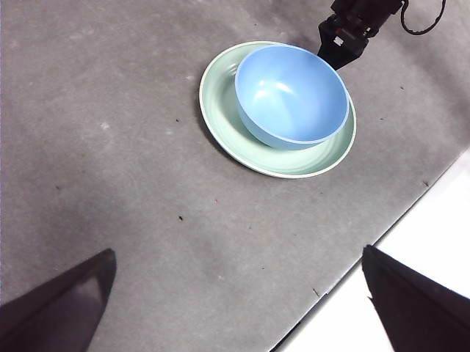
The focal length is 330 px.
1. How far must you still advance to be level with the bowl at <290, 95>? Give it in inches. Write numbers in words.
Fourteen inches.
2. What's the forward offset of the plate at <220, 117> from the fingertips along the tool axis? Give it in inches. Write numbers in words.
Twelve inches.
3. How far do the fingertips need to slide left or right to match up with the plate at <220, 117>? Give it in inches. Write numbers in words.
One inch left.
